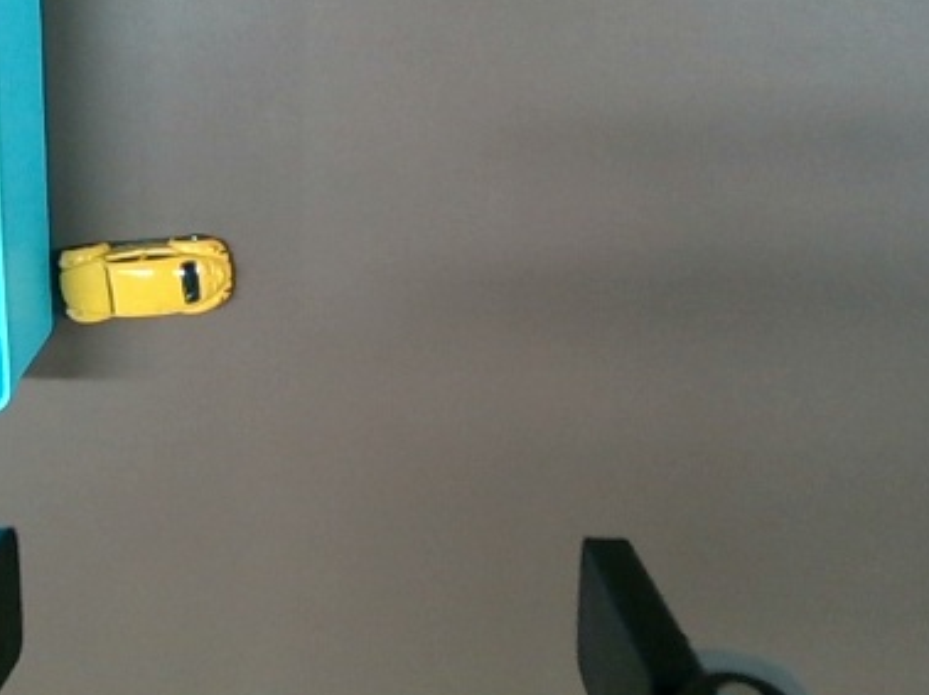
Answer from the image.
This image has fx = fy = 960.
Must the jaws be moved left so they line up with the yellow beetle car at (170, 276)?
yes
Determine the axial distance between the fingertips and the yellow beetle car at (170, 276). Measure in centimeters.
Close to 41.2 centimeters.
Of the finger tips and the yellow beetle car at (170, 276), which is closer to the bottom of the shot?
The finger tips are nearer the bottom of the shot than the yellow beetle car at (170, 276).
